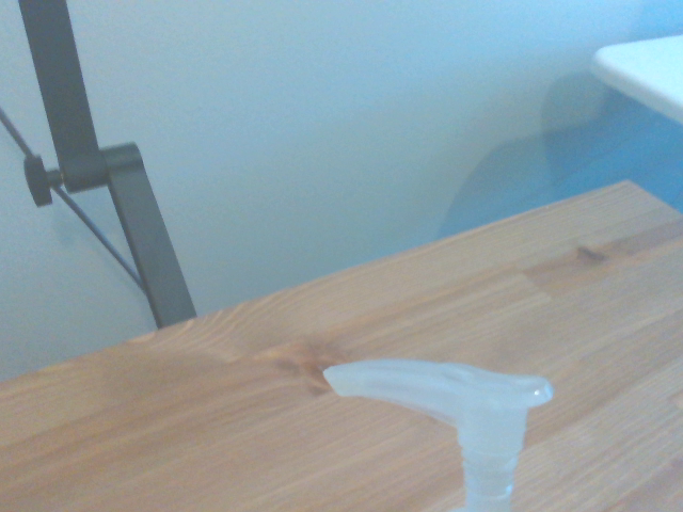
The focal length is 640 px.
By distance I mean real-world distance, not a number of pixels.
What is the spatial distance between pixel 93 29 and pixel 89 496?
416mm

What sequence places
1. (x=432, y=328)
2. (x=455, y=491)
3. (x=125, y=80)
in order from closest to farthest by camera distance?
(x=455, y=491)
(x=432, y=328)
(x=125, y=80)

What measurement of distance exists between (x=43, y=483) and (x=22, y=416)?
44 mm

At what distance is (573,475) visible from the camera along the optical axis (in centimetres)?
33.2

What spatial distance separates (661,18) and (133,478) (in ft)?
3.218

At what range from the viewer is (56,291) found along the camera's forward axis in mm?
686

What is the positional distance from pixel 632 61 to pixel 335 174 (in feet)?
1.223

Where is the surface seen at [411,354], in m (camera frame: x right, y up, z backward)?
(0.044, -0.055, -0.388)

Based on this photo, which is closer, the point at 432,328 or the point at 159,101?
the point at 432,328

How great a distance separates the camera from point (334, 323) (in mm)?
404

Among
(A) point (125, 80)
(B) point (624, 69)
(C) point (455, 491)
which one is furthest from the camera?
(B) point (624, 69)

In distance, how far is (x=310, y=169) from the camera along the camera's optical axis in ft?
2.534

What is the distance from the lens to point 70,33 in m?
0.418

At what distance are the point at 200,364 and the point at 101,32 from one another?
0.348 m

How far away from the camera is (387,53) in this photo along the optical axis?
73.4cm

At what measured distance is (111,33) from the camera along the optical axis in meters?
0.569

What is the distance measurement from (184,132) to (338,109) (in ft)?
0.604

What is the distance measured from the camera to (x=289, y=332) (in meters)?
0.394

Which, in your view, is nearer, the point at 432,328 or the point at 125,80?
the point at 432,328

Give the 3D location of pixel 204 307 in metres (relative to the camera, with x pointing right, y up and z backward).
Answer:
(-0.169, -0.056, -0.815)

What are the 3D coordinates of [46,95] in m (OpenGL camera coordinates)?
(-0.189, 0.109, -0.422)

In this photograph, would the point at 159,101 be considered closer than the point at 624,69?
Yes

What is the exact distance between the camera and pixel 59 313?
702 mm
